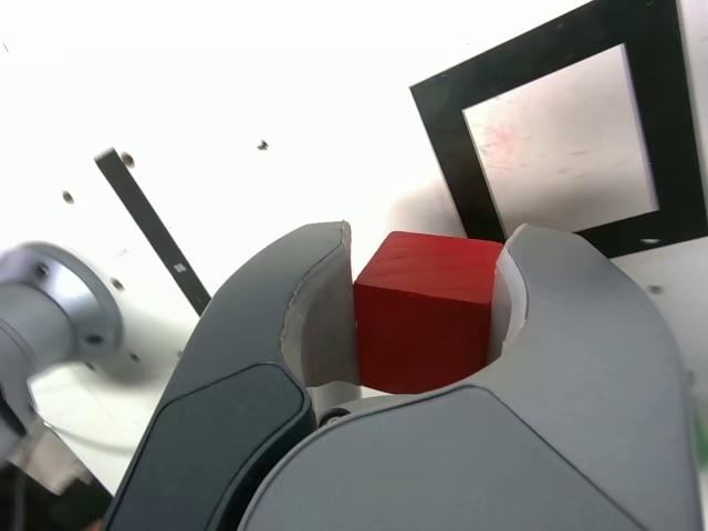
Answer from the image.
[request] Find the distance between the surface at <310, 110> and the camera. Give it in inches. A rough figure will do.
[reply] 8 in.
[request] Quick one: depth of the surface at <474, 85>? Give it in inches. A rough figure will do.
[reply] 7 in.
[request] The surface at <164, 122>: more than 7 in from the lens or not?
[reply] Yes.
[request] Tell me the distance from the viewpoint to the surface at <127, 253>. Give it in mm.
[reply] 290 mm.
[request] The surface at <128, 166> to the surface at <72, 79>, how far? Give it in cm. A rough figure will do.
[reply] 5 cm.
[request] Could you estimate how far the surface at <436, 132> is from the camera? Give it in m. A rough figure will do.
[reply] 0.19 m.
